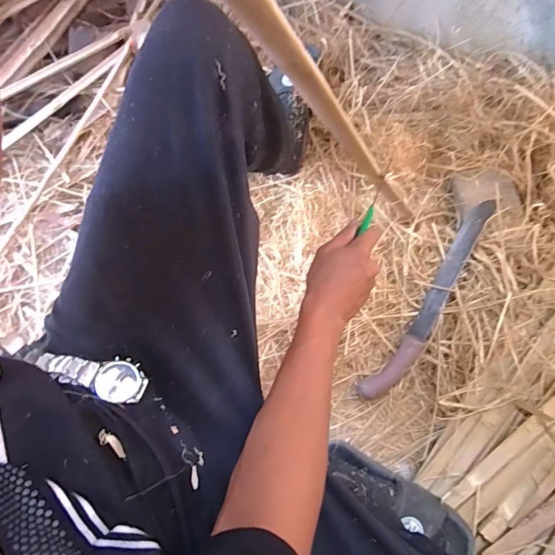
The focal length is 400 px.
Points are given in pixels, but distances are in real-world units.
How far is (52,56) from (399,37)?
2.463ft

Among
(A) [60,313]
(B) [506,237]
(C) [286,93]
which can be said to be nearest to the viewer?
(A) [60,313]

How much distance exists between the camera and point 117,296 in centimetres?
35.9

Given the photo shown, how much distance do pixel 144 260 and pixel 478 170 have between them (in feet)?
2.051

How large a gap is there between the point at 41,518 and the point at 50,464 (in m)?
0.034

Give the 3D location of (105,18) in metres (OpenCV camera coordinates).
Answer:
(-0.387, -0.586, 0.921)

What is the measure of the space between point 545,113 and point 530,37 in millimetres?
159

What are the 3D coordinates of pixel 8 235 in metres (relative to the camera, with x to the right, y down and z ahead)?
(-0.509, -0.081, 0.791)

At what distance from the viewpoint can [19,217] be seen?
0.797 meters

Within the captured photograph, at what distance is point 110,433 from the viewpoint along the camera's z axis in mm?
343

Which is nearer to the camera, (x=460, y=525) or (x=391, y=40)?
(x=460, y=525)

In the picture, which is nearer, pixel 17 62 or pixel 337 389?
pixel 337 389

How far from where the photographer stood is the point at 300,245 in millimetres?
752

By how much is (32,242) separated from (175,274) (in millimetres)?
570

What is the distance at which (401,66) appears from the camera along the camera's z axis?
0.802 metres

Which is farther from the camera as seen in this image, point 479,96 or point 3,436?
point 479,96

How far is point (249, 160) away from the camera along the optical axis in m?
0.456

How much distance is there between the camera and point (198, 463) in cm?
36.2

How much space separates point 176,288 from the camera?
359 mm

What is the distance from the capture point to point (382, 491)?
1.861 feet

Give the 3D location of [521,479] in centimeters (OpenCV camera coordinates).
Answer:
(35.9, 29.7, 56.3)

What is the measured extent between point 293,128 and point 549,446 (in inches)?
25.81

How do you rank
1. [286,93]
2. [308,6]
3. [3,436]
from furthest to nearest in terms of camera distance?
[308,6]
[286,93]
[3,436]
